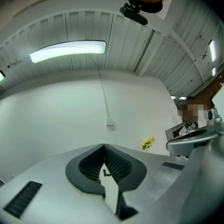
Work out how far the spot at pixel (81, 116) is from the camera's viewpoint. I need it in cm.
Roughly 81.6 cm.
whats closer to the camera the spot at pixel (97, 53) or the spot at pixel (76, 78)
The spot at pixel (97, 53) is closer to the camera.
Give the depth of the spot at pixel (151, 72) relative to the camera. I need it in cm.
It's about 176.9 cm away.
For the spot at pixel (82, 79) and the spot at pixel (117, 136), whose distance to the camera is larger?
The spot at pixel (82, 79) sits farther back.
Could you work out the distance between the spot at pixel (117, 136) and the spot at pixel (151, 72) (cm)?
I get 216.6 cm.
